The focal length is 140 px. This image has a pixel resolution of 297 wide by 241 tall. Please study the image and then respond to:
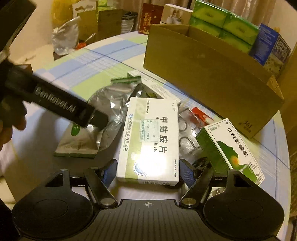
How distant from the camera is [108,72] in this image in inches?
12.81

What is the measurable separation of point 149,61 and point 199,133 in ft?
0.810

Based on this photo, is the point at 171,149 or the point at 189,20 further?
the point at 189,20

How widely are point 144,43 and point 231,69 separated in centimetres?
40.3

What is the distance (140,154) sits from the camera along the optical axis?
13.9 cm

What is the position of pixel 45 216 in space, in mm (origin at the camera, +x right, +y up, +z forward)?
(-43, -37, 38)

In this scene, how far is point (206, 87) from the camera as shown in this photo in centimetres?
27.7

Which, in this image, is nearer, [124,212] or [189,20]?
[124,212]

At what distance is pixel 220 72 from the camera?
234 millimetres

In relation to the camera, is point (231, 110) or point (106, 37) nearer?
point (231, 110)

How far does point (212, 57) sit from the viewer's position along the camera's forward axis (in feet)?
0.738

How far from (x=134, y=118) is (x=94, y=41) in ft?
3.930

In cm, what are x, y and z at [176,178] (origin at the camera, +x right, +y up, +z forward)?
(2.7, -4.8, 12.5)

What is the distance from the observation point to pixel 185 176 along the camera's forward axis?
0.117m

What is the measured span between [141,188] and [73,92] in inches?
9.28

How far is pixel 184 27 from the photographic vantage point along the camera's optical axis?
354 mm

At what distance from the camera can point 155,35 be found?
27.3 cm
